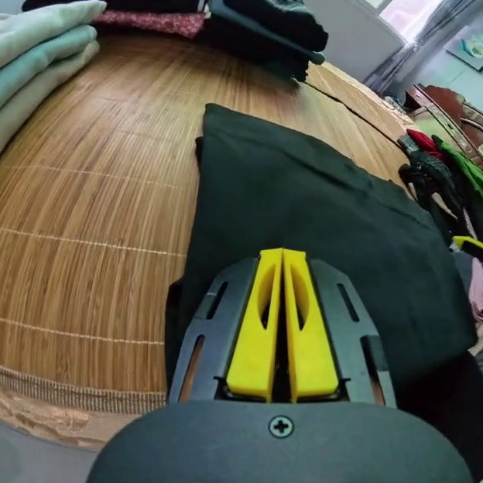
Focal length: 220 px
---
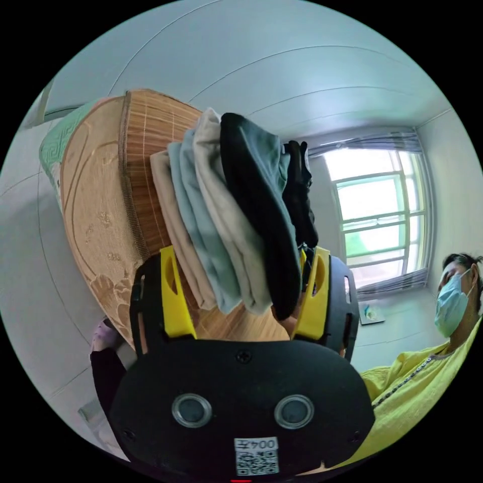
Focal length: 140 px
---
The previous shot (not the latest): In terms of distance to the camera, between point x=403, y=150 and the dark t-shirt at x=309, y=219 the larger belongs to point x=403, y=150.
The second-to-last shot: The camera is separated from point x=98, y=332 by 133 millimetres.
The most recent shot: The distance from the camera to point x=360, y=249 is 2255 millimetres.
